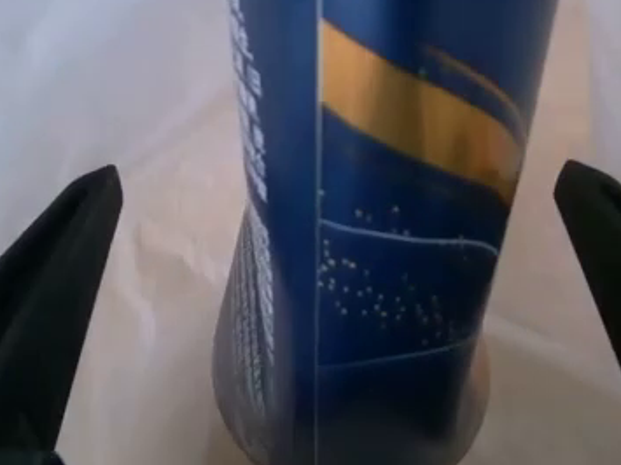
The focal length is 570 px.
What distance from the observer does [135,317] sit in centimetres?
17.8

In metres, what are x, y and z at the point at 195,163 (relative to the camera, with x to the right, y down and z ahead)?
(-0.048, -0.029, 0.236)

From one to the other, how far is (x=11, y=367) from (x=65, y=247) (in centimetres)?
2.5

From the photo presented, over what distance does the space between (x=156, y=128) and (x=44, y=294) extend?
184mm

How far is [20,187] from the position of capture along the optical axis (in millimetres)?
223

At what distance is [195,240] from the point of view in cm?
20.2

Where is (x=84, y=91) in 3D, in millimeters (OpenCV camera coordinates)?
(-114, -71, 281)

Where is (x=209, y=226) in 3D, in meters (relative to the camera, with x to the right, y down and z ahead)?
(-0.037, -0.002, 0.207)

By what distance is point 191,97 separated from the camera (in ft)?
0.91

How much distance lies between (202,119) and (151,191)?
5.4cm

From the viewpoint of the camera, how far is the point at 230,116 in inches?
10.35

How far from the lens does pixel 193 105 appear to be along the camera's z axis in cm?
27.0

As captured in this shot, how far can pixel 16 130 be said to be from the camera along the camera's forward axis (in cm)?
25.5

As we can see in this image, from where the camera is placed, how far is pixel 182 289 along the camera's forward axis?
18.7 cm

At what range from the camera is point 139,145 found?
0.24m
